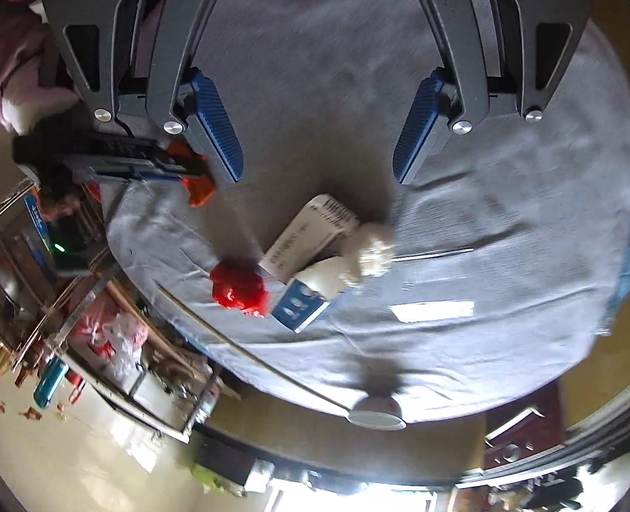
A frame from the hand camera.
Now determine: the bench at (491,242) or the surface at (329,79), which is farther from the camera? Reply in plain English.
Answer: My answer is the bench at (491,242).
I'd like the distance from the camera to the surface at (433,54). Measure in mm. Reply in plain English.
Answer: Approximately 125 mm.
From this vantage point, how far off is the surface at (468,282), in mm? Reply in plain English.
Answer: Roughly 236 mm from the viewpoint.
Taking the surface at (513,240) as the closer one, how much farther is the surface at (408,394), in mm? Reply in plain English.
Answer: Something like 249 mm.
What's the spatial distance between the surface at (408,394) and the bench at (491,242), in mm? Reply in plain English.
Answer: Roughly 370 mm.
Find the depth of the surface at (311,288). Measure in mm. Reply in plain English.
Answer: I'd estimate 231 mm.
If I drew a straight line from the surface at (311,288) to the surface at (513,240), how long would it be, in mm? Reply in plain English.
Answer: Approximately 193 mm.
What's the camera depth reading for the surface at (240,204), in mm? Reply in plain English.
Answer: 262 mm from the camera.
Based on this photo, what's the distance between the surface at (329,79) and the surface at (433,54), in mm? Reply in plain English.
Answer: My estimate is 78 mm.
